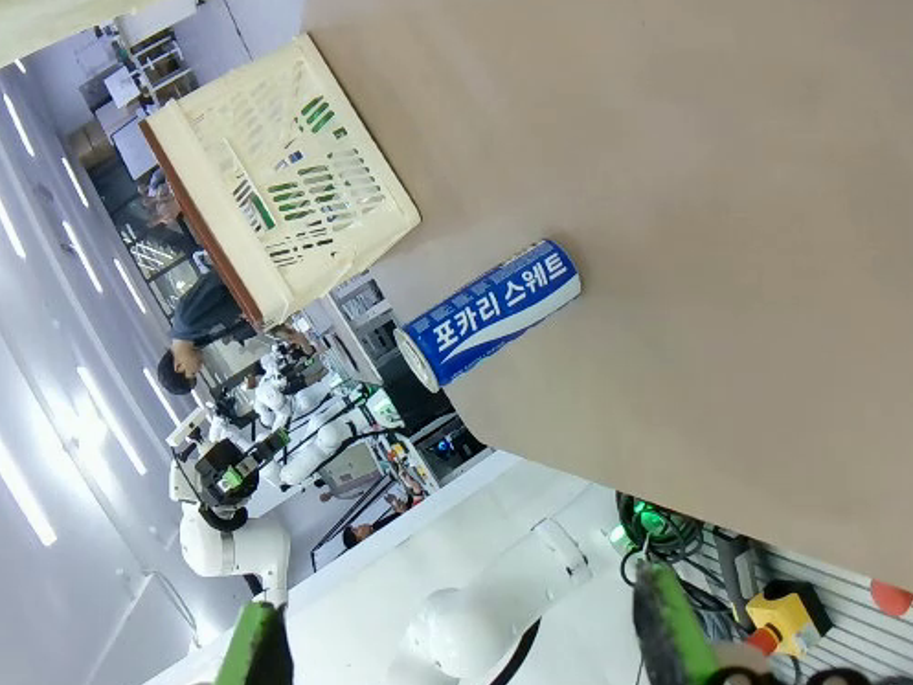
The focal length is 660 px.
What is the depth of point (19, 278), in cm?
478.2
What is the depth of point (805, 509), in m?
0.382
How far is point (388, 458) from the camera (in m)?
3.737
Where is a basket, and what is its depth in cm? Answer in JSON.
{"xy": [291, 195], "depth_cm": 63.5}
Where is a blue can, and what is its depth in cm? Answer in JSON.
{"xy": [524, 291], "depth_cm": 45.7}
